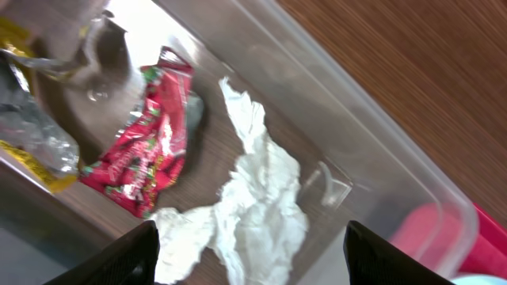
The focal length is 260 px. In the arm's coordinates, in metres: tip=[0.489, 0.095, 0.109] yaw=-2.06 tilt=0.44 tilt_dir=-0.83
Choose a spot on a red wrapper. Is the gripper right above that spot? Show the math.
Red wrapper: at (136, 169)
Going straight down, the gripper lands at: (233, 187)
Gap right in the picture ≈ -0.067 m
Gap up in the picture ≈ 0.009 m
Picture right, in the arm's axes = (cos(yaw), sin(yaw)) = (cos(-2.06), sin(-2.06)) = (-0.470, -0.883)
Picture up, in the arm's axes = (-sin(yaw), cos(yaw)) = (0.883, -0.470)
Move = gap right × picture right + gap up × picture up = -0.067 × (-0.470, -0.883) + 0.009 × (0.883, -0.470) = (0.039, 0.055) m
Target = tip + move = (0.489, 0.095) + (0.039, 0.055) = (0.528, 0.150) m
Length of the move = √(0.039² + 0.055²) = 0.067 m
Lined up (within 0.02 m)? 0.067 ≥ 0.02, so no
